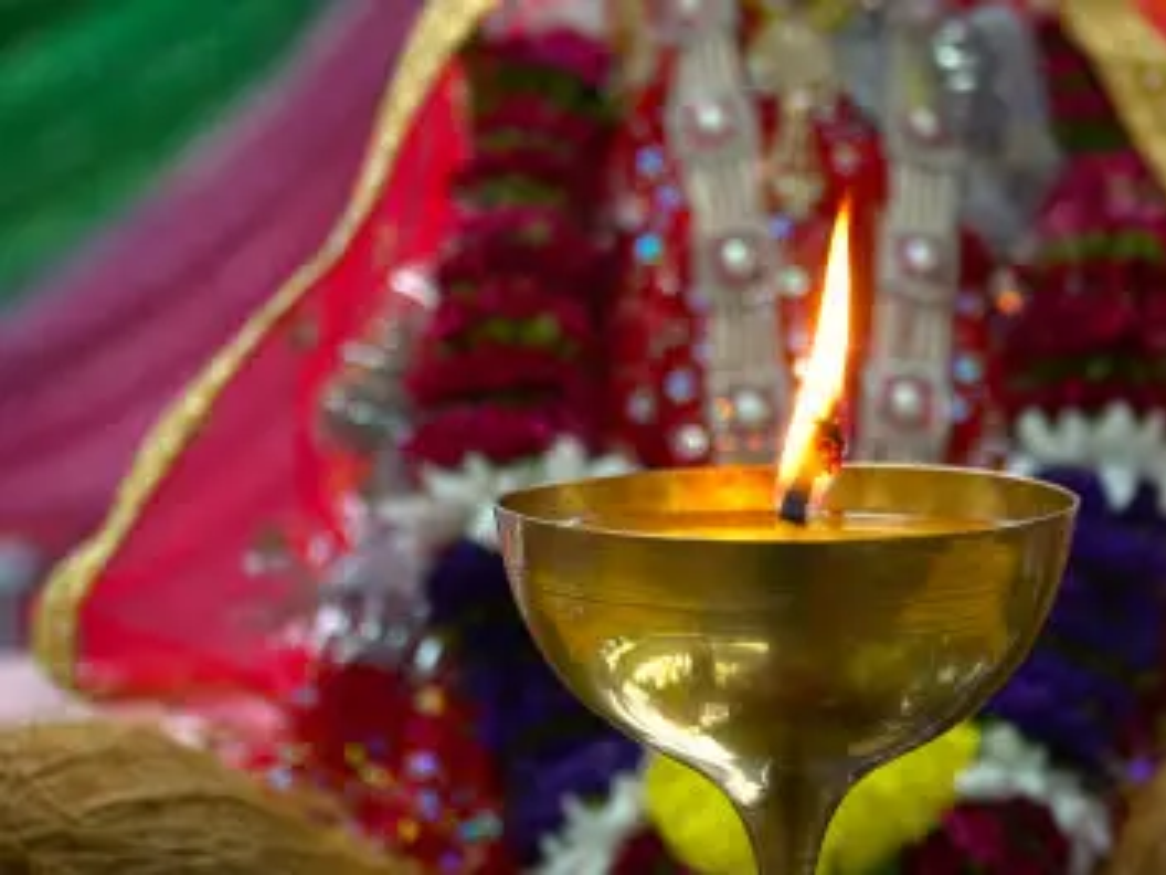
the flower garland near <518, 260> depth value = 42.7 in
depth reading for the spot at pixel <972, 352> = 43.0 in
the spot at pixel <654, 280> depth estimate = 43.8 in
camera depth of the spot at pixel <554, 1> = 45.8 in
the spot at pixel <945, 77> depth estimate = 43.1 in
